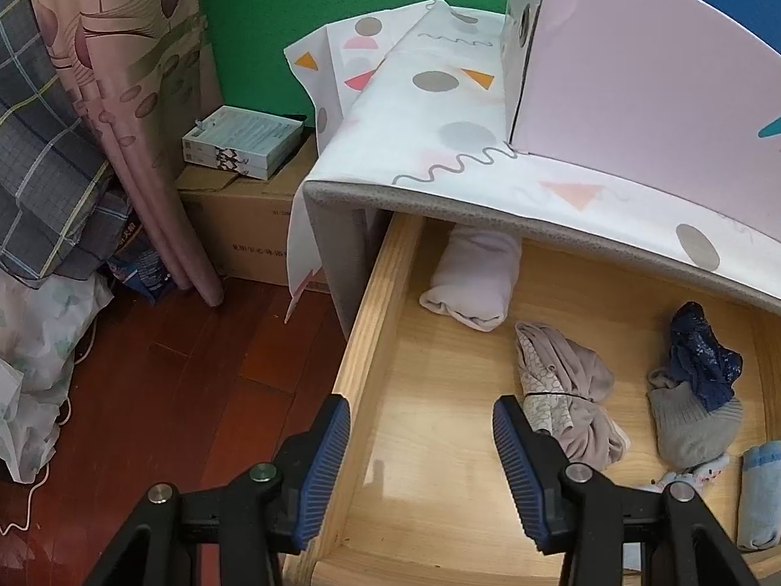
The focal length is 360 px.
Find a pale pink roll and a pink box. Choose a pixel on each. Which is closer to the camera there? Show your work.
Pale pink roll: pixel (476, 276), depth ≈ 24.7 cm
Pink box: pixel (662, 104), depth ≈ 12.8 cm
Compare the depths: 12.8 < 24.7
Closer: pink box
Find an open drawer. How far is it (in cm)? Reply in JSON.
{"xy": [367, 347], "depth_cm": 18.8}
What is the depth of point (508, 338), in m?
0.27
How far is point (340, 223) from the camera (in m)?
0.19
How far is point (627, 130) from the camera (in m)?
0.15
